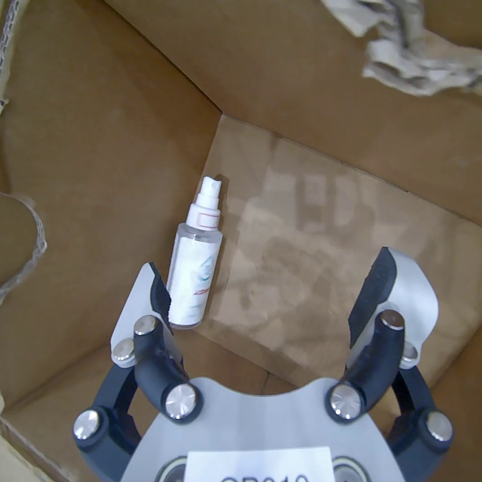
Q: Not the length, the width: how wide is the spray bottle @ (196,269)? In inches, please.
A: 1.6 in
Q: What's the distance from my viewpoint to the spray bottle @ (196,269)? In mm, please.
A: 204 mm
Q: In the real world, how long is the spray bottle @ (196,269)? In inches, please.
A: 5.8 in
